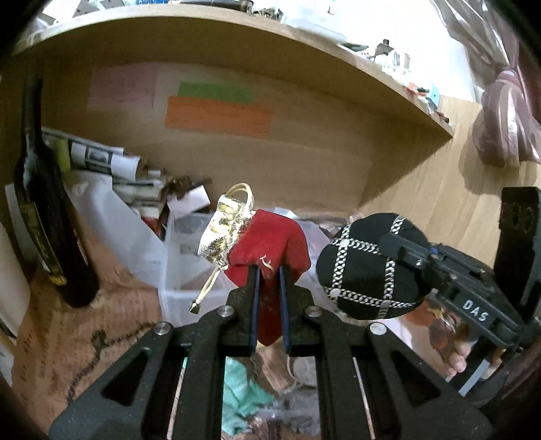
Q: Tell me how much more distant the wooden shelf @ <270, 50> is than pixel <225, 317>.
A: About 0.111 meters.
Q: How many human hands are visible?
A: There is one human hand visible.
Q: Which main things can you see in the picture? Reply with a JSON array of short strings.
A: ["dark bottle", "red pouch", "gold pouch", "black pouch with silver trim", "clear plastic bin", "curved shelf", "teal cloth", "robot gripper", "hand", "curtain"]
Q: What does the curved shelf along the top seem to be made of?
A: Wood
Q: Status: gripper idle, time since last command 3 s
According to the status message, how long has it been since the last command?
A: 3 s
